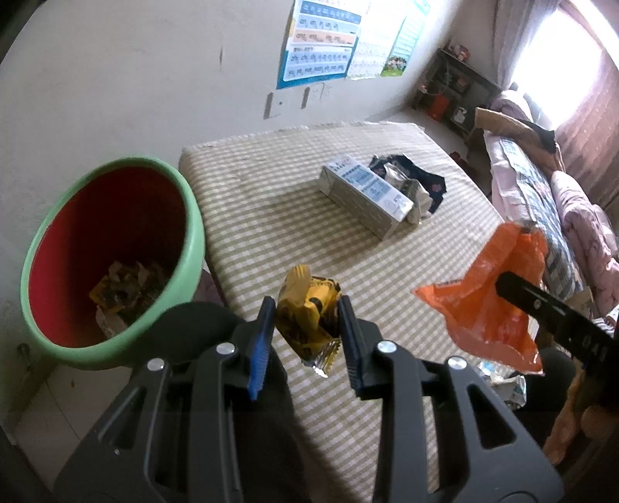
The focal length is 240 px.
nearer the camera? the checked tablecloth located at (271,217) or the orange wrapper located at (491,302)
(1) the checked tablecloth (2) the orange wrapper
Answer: 2
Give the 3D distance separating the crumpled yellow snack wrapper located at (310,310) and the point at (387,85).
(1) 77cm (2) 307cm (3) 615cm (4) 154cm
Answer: 4
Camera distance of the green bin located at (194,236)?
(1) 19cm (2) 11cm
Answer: 1
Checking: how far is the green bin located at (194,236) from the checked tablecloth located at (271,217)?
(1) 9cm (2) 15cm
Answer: 1
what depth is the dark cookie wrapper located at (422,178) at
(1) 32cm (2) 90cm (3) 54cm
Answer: 1
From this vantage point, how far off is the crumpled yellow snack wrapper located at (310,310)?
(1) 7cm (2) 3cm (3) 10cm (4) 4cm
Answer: 3
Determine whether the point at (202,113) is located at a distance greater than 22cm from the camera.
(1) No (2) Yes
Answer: 2
